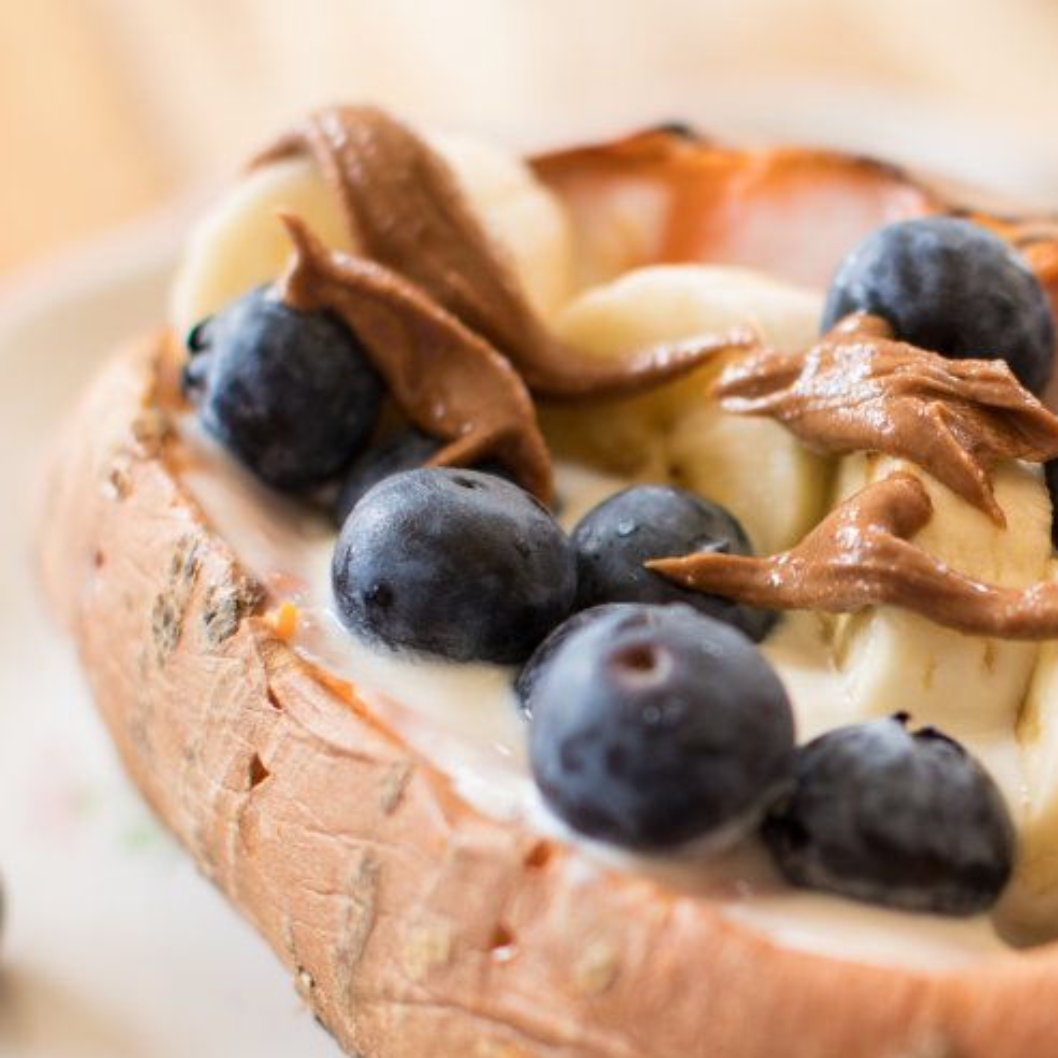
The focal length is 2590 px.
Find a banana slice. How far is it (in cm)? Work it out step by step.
Pixel: (304, 192)
Edge pixels: (188, 244), (566, 213)
Size in pixels = sqrt((566 - 188)**2 + (244 - 213)**2) = 379 px
Physical size ~ 3.1 cm
Depth = focal length * physical size / size in pixels = 2590 * 3.1 / 379 = 21.2 cm
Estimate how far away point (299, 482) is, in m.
0.20
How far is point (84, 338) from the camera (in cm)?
26.8
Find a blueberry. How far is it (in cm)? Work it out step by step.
Pixel: (659, 730)
Edge pixels: (530, 727), (792, 732)
Size in pixels = sqrt((792 - 530)**2 + (732 - 727)**2) = 262 px
Physical size ~ 1.6 cm
Depth = focal length * physical size / size in pixels = 2590 * 1.6 / 262 = 15.8 cm
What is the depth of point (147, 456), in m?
0.20
